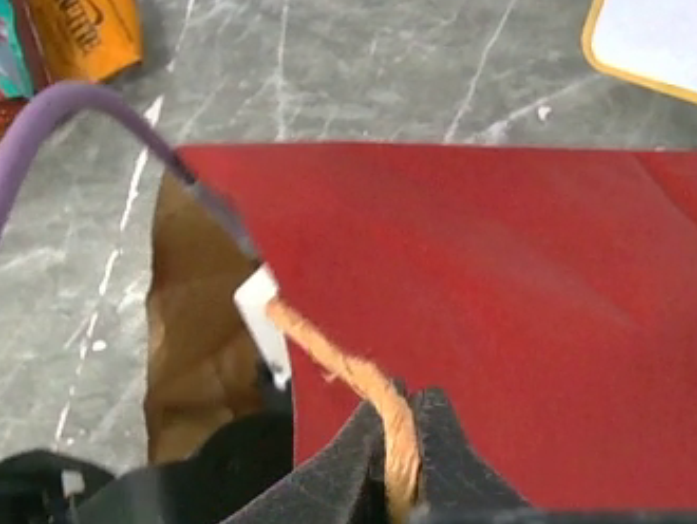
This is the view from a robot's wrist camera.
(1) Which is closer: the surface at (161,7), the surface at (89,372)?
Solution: the surface at (89,372)
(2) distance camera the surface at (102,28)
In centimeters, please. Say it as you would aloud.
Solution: fifty-seven centimetres
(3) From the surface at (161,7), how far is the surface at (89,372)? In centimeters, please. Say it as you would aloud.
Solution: twenty-six centimetres
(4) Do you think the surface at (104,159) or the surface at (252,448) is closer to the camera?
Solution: the surface at (252,448)
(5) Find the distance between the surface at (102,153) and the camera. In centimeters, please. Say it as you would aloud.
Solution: fifty-eight centimetres
